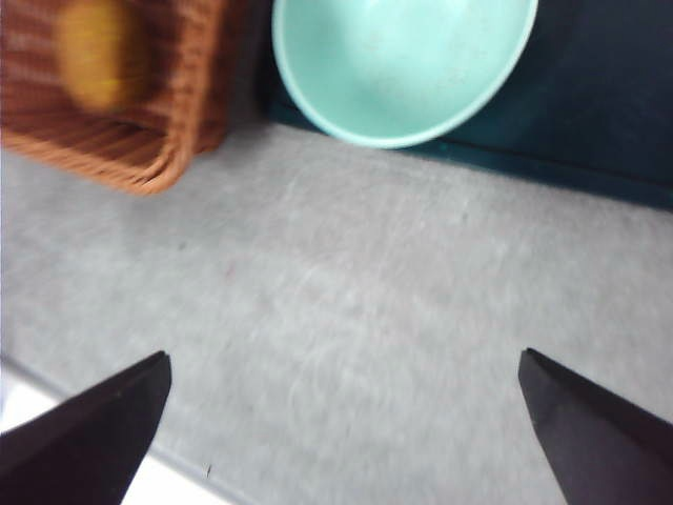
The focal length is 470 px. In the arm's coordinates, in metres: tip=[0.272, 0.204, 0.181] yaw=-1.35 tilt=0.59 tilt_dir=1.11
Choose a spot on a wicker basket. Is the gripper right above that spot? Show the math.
Wicker basket: at (137, 152)
Going straight down, the gripper lands at: (471, 305)
Gap right in the image ≈ -0.191 m
Gap up in the image ≈ 0.086 m
Image right, in the arm's axes = (cos(yaw), sin(yaw)) = (cos(-1.35), sin(-1.35)) = (0.219, -0.976)
Image up, in the arm's axes = (-sin(yaw), cos(yaw)) = (0.976, 0.219)
Move = gap right × image right + gap up × image up = -0.191 × (0.219, -0.976) + 0.086 × (0.976, 0.219) = (0.042, 0.205) m
Target = tip + move = (0.272, 0.204) + (0.042, 0.205) = (0.314, 0.409) m
Length of the move = √(0.042² + 0.205²) = 0.209 m
Lined up (within 0.02 m)? 0.209 ≥ 0.02, so no
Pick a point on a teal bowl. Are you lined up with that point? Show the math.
Teal bowl: at (384, 73)
Going straight down, the gripper lands at: (471, 305)
Gap right in the image ≈ -0.046 m
Gap up in the image ≈ 0.126 m
Image right, in the arm's axes = (cos(yaw), sin(yaw)) = (cos(-1.35), sin(-1.35)) = (0.219, -0.976)
Image up, in the arm's axes = (-sin(yaw), cos(yaw)) = (0.976, 0.219)
Move = gap right × image right + gap up × image up = -0.046 × (0.219, -0.976) + 0.126 × (0.976, 0.219) = (0.113, 0.072) m
Target = tip + move = (0.272, 0.204) + (0.113, 0.072) = (0.385, 0.276) m
Length of the move = √(0.113² + 0.072²) = 0.134 m
Lined up (within 0.02 m)? 0.134 ≥ 0.02, so no
